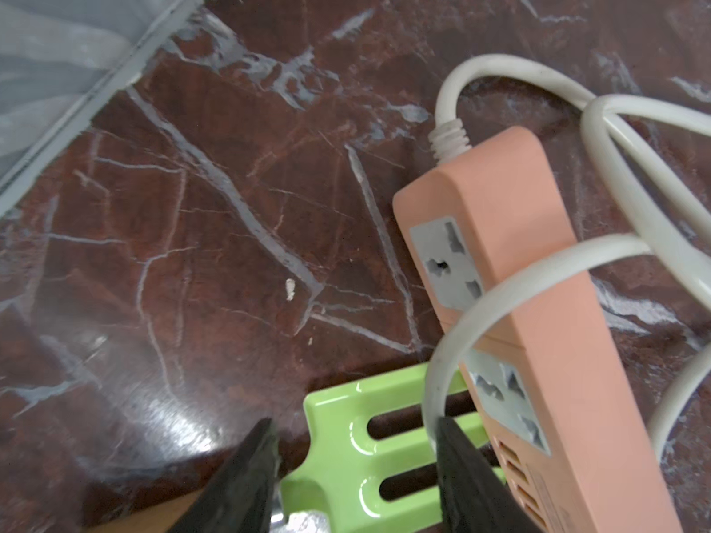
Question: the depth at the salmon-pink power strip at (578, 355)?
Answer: That's 93 millimeters.

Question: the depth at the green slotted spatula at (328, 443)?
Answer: That's 129 millimeters.

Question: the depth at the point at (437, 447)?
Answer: That's 93 millimeters.

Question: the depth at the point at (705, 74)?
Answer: That's 150 millimeters.

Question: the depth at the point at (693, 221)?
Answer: That's 142 millimeters.

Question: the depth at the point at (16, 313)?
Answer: That's 116 millimeters.

